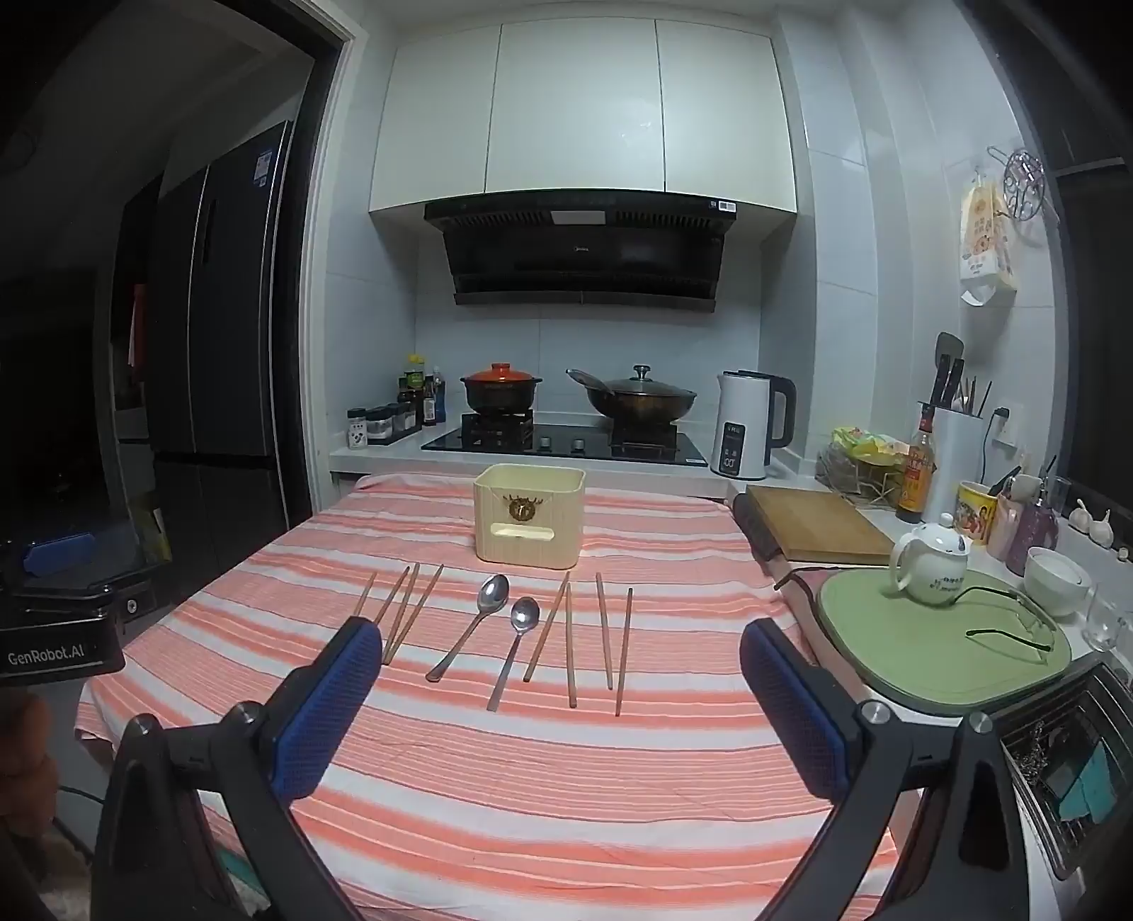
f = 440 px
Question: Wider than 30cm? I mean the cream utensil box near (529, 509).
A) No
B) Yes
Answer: A)

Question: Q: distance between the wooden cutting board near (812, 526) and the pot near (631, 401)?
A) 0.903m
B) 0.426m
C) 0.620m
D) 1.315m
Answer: C)

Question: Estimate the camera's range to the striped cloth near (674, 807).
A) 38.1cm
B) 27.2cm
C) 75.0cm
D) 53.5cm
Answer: B)

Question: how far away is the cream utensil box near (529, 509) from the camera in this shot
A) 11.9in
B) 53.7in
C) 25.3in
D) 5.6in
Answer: C)

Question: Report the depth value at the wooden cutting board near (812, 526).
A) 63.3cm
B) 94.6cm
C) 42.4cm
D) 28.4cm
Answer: A)

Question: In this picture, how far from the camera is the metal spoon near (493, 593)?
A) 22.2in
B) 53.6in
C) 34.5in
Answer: A)

